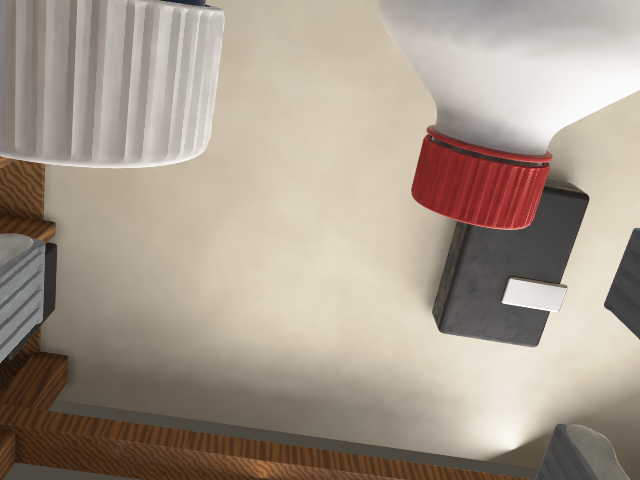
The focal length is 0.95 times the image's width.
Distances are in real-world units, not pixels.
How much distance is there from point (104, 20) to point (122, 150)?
0.054ft

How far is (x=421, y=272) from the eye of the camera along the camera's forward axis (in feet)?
6.971

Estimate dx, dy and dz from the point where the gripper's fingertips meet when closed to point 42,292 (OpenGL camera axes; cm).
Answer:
(-6.3, 0.8, 0.7)

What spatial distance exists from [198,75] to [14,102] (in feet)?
0.080

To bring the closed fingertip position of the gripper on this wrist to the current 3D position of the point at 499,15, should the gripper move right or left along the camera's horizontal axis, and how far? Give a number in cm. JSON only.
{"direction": "right", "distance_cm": 5.3}

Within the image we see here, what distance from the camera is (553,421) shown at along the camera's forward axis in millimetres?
2354

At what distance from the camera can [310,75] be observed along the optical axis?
1.884 metres

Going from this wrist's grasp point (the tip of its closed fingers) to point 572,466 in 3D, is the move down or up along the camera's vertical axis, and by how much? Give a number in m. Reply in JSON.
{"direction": "down", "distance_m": 0.034}

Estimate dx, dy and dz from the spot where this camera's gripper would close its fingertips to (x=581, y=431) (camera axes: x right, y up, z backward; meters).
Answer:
(0.065, -0.028, -0.007)

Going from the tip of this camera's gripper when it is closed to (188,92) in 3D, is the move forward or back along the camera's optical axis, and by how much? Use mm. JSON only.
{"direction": "back", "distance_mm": 60}

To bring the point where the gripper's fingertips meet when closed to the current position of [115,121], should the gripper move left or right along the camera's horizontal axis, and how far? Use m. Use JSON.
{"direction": "left", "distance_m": 0.027}

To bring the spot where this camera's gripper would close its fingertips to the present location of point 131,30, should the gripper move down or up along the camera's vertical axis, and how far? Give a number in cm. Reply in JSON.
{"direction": "up", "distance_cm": 4.6}

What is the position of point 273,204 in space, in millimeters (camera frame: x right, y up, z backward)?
(-154, 118, -2031)

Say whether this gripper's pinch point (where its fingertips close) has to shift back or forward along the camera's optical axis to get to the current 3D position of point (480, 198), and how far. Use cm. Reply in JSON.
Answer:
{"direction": "forward", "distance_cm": 8.1}

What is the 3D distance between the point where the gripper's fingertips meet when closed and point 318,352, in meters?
2.124

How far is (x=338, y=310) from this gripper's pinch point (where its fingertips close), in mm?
2042

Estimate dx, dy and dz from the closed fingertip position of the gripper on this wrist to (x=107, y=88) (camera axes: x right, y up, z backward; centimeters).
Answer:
(-2.7, 3.9, 6.8)

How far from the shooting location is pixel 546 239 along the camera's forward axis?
191.5cm

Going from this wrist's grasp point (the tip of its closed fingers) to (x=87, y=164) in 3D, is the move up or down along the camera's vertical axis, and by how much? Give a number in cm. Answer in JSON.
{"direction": "up", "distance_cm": 3.0}
